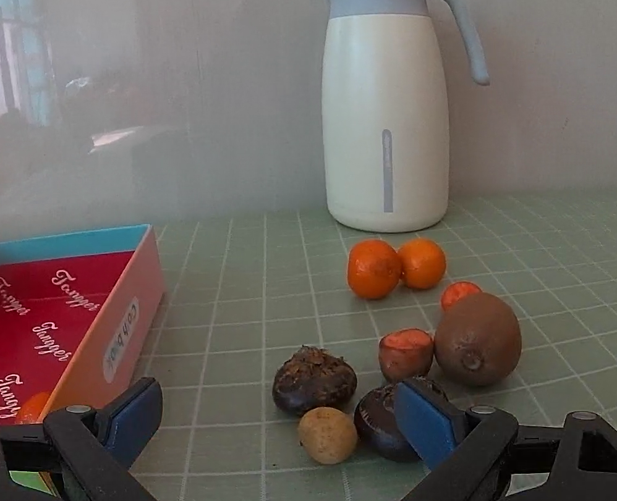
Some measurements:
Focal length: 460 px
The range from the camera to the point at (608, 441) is 76 millimetres.
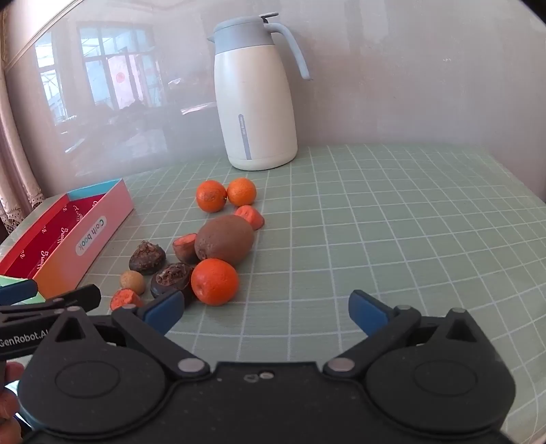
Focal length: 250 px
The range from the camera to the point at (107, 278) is 259 millimetres.
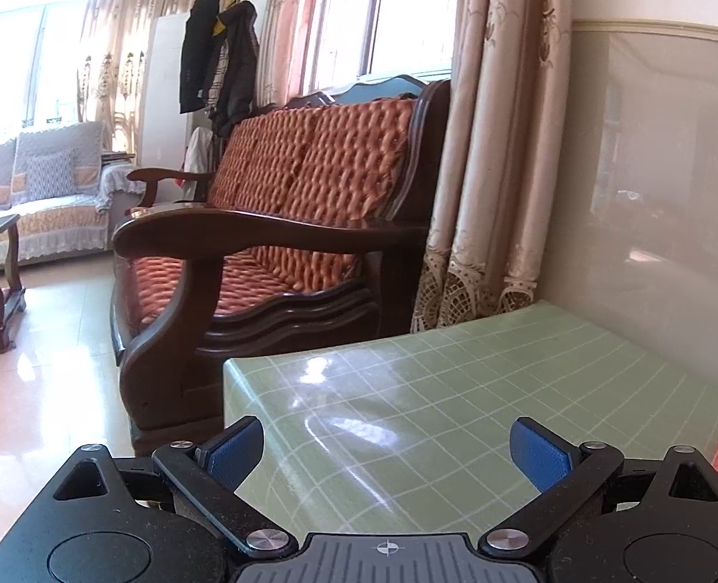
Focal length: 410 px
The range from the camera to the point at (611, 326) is 578 millimetres.
